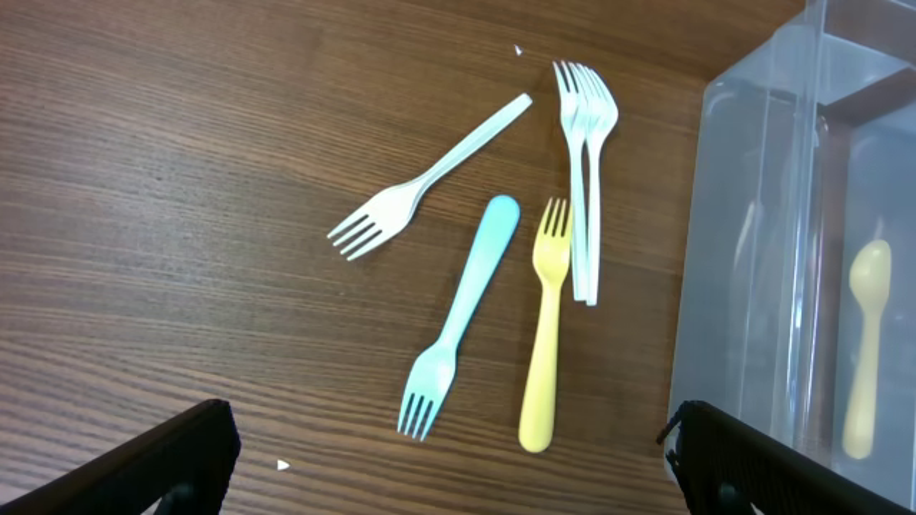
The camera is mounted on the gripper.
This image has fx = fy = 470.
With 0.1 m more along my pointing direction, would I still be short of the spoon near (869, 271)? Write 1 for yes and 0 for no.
1
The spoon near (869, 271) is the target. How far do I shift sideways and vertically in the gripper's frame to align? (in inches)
The sideways and vertical offset from the gripper's axis to the spoon near (869, 271) is 12.5 in to the right and 3.7 in down.
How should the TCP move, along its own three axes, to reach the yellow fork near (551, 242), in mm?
The TCP reaches the yellow fork near (551, 242) after a tool-frame translation of 61 mm to the right, 53 mm down and 208 mm forward.
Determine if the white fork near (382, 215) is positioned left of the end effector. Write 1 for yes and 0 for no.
1
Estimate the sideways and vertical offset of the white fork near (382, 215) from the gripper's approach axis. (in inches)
To center the white fork near (382, 215) on the tool axis, the gripper moves 1.8 in to the left and 1.2 in down.
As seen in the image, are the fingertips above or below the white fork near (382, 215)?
The fingertips appear below the white fork near (382, 215) in the image.
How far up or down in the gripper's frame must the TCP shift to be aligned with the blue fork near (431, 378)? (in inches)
The gripper's vertical error to the blue fork near (431, 378), expressed in its own frame, is 4.5 in down.
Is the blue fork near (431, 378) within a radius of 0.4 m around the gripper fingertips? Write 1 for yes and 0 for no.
1
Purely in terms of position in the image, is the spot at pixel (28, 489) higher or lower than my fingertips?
In the image, the spot at pixel (28, 489) appears lower than the fingertips.
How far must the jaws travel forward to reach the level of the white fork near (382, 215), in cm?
The approach-axis offset between the TCP and the white fork near (382, 215) is 19.7 cm.
